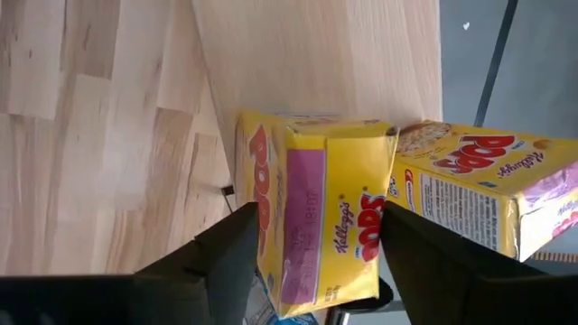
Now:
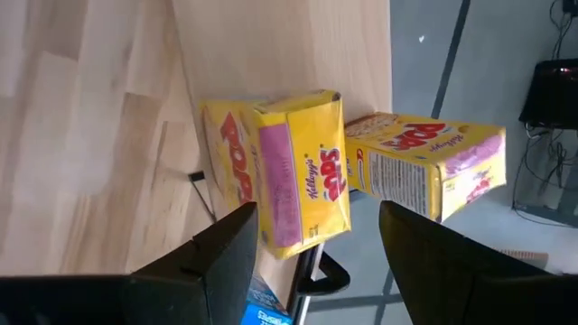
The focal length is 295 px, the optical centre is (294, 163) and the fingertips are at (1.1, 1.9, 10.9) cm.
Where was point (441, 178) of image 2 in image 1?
[518, 213]
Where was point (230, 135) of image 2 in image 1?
[258, 151]
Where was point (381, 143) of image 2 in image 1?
[434, 163]
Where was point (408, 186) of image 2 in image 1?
[473, 218]
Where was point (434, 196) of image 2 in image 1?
[509, 233]
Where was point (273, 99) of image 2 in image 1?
[313, 118]
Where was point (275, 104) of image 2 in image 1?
[316, 125]
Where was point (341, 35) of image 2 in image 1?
[383, 36]
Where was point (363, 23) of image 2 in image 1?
[408, 19]
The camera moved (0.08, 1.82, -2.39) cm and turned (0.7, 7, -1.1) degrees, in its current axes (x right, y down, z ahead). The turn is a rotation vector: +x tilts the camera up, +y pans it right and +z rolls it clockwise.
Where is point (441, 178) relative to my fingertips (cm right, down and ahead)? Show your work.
In image 1: (518, 213)
Lens distortion: small
Without the rotation = (518, 213) rotated by (-0.7, -7, 1.1) degrees = (465, 216)
Parallax in y = 216 − 178 = 38 px
Pixels from centre = 216 − 163 = 53 px
Depth = (focal length × move down − pixels from centre × move ahead) / parallax = (295 × 1.82 − 53 × (-2.39)) / 38 = (536.9 − (-126.67)) / 38 = 663.57 / 38 = 17.5 cm
Right of the camera = (x − centre x) × depth / focal length = (441 − 294) × 17.5 / 295 = 8.7 cm
Down from the camera = (y − centre y) × depth / focal length = (178 − 163) × 17.5 / 295 = 0.9 cm
Offset = (right, down, depth) − fingertips = (8.7, 0.9, 17.5) − (1.1, 1.9, 10.9) = (7.6, -1.0, 6.6) cm
Between the fingers? no
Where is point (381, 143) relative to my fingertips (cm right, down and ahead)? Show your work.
In image 1: (434, 163)
Lens distortion: small
Without the rotation = (434, 163) rotated by (-0.7, -7, 1.1) degrees = (392, 169)
Parallax in y = 169 − 143 = 26 px
Pixels from centre = 169 − 163 = 6 px
Depth = (focal length × move down − pixels from centre × move ahead) / parallax = (295 × 1.82 − 6 × (-2.39)) / 26 = (536.9 − (-14.34)) / 26 = 551.24 / 26 = 21.2 cm
Right of the camera = (x − centre x) × depth / focal length = (381 − 294) × 21.2 / 295 = 6.3 cm
Down from the camera = (y − centre y) × depth / focal length = (143 − 163) × 21.2 / 295 = -1.4 cm
Offset = (right, down, depth) − fingertips = (6.3, -1.4, 21.2) − (1.1, 1.9, 10.9) = (5.2, -3.3, 10.3) cm
Between the fingers? no
